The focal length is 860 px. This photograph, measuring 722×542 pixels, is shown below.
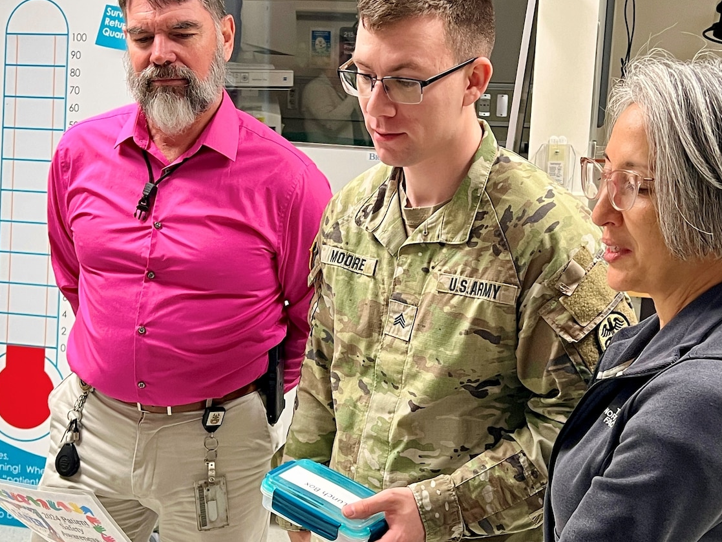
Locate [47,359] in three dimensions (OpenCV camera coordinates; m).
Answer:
(-1.19, 0.34, 3.27)

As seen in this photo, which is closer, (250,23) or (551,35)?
(551,35)

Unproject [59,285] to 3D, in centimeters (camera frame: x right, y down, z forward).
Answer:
(-79, 4, 227)

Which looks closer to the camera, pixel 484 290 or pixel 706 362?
pixel 706 362

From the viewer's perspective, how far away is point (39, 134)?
3229 millimetres

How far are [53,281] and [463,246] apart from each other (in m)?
2.29

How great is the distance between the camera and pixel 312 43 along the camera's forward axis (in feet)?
12.0

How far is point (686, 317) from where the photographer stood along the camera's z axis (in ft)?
3.17

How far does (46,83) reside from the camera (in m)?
3.21

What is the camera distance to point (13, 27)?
3220 millimetres

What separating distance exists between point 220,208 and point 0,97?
177cm

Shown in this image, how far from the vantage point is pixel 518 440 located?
1.32 metres

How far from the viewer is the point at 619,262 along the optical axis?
1.04 m

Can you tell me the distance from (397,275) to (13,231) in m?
2.31

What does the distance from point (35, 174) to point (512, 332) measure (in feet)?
8.07

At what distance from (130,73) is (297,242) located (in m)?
0.55

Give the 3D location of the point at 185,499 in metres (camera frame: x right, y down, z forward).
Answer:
(-0.39, 0.51, 1.90)

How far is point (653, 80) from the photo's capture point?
0.96 meters

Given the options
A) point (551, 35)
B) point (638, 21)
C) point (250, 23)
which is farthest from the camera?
point (638, 21)

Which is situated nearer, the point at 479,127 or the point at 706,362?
the point at 706,362

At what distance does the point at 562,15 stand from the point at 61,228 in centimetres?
190

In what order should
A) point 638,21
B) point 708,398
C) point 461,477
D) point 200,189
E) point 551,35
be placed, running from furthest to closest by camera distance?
point 638,21
point 551,35
point 200,189
point 461,477
point 708,398

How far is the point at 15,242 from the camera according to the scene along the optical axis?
10.7 ft
